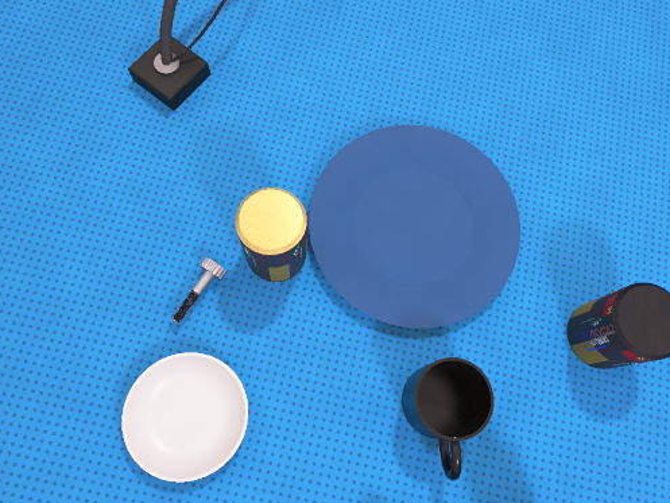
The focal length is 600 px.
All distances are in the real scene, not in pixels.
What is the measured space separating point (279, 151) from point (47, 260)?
27.8 cm

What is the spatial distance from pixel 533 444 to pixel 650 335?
169 mm

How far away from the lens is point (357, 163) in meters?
0.69

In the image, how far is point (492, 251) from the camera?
2.213 ft

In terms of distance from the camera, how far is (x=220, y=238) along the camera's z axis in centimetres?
67.5

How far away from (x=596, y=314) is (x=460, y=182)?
0.694ft

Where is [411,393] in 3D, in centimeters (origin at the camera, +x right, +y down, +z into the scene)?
(7.4, 13.5, 57.8)

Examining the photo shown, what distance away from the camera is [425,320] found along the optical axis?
64.5 cm

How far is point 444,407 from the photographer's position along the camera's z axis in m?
0.63

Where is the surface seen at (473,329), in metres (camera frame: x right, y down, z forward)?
(0.153, 0.086, 0.661)

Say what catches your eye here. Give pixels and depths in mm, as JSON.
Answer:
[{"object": "bolt", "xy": [200, 286], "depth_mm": 639}, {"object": "bowl", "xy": [185, 417], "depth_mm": 619}, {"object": "mug", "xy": [448, 406], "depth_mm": 634}, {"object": "plate", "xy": [414, 227], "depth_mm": 686}]

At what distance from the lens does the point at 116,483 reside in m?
0.60

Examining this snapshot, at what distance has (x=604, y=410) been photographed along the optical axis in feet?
2.12

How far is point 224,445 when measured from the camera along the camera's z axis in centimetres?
60.7
